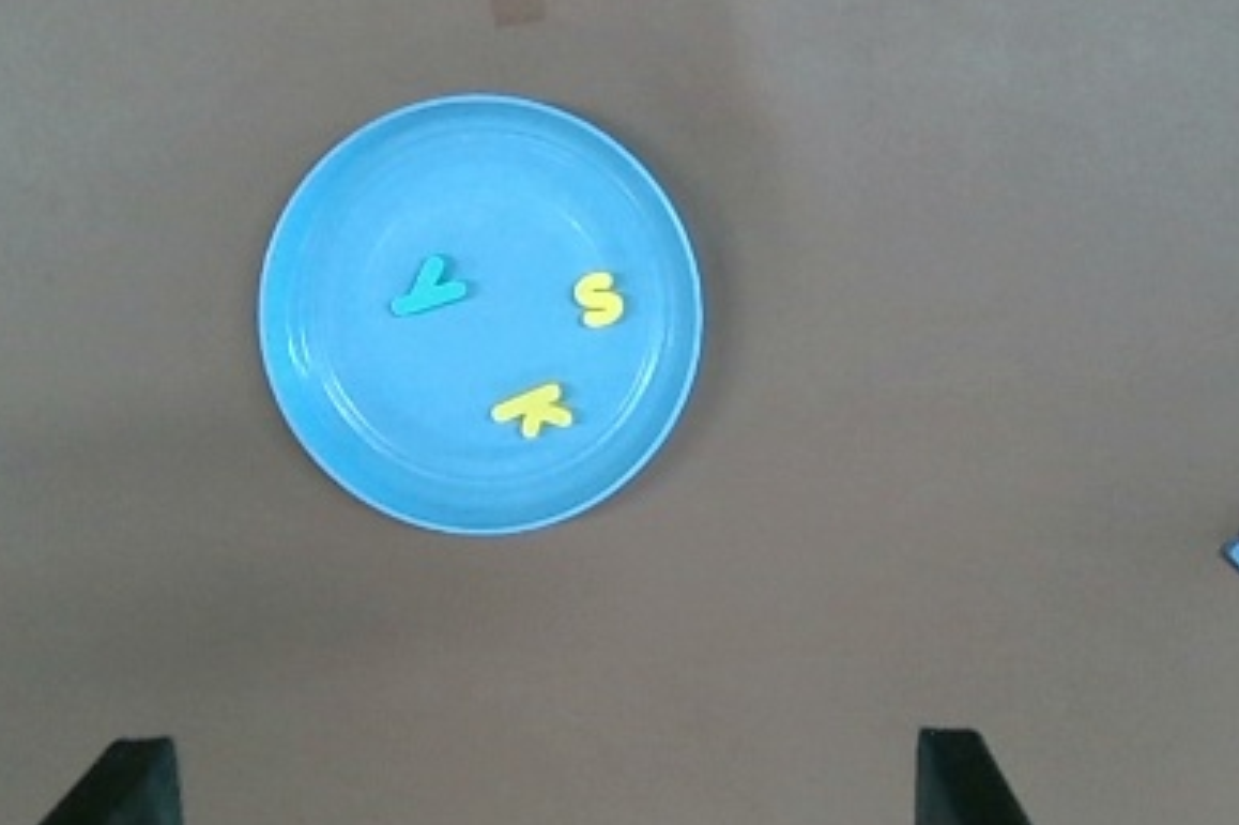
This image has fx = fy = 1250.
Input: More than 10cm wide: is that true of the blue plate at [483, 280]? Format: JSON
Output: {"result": true}
